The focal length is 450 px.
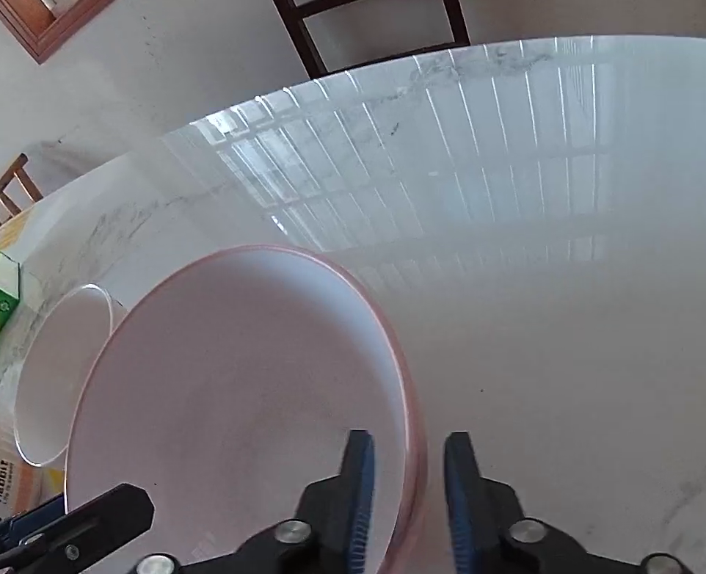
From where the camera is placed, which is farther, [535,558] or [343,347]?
[343,347]

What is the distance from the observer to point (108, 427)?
17.0cm

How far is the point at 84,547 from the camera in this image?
0.117 metres

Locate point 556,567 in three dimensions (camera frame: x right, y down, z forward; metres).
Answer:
(0.034, 0.047, 0.060)

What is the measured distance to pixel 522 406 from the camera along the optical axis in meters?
0.175

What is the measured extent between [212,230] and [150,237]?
0.265 ft

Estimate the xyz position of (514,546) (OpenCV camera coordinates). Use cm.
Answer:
(2.8, 4.7, 6.8)

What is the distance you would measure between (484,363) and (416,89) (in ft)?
0.739

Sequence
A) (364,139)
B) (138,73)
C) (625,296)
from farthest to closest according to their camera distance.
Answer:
(138,73), (364,139), (625,296)

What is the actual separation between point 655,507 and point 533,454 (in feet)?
0.187

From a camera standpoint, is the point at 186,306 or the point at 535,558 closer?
the point at 535,558

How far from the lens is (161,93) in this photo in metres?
1.050

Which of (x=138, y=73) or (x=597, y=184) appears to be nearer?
(x=597, y=184)

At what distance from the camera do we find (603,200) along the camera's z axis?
20.9cm

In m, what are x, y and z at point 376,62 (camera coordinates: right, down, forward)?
(0.041, -0.511, 0.935)

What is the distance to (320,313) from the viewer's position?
17.2cm

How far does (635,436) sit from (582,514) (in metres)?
0.039

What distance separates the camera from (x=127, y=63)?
965mm

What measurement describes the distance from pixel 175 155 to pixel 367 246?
0.279 m

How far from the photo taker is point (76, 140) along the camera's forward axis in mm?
1196

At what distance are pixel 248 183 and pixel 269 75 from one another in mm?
792

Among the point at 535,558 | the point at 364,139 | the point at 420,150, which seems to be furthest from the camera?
the point at 364,139

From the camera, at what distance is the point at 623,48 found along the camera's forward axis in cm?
26.4
